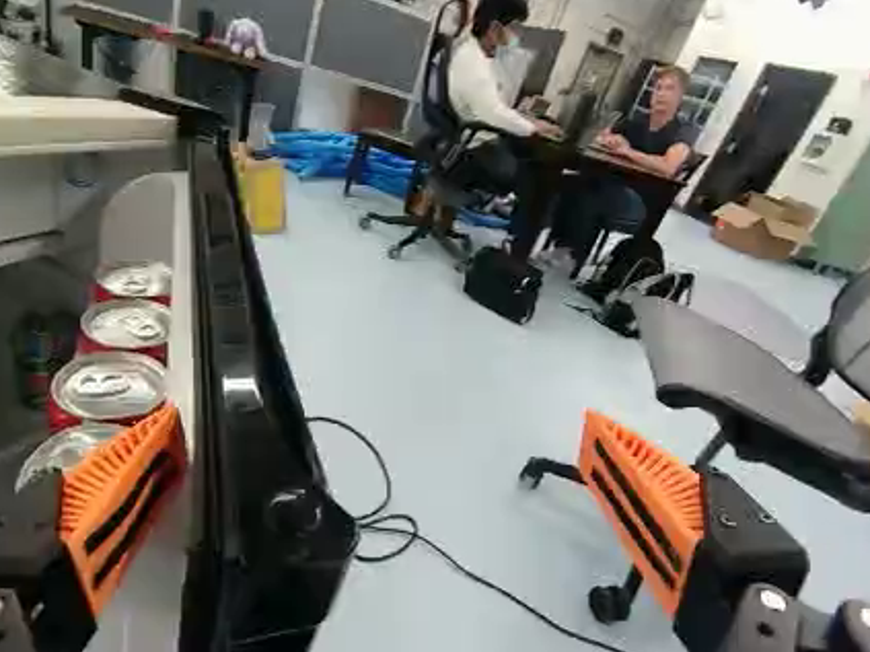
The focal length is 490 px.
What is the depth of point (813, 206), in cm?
575.9
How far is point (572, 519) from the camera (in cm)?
128.6
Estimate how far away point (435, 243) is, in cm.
292.9
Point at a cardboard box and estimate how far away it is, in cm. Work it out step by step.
Pixel: (766, 229)
Endpoints: (714, 217), (807, 234)
Size in pixels = sqrt((807 - 714)^2 + (234 - 217)^2) = 95 px
Actual size: about 105.0 cm
Distance from the camera = focal length * actual size / size in pixels = 490 * 105.0 / 95 = 541.6 cm
